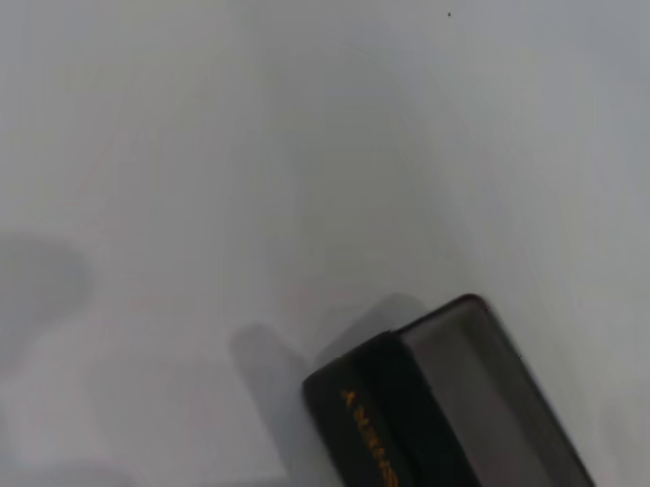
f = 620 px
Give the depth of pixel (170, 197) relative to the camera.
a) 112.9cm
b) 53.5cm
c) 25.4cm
c
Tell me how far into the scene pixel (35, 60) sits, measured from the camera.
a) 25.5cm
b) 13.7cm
a
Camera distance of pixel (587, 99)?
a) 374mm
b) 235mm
a
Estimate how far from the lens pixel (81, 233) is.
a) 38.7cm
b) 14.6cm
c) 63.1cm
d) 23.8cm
d
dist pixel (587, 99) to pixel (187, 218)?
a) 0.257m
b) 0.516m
a
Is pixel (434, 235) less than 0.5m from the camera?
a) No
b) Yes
b
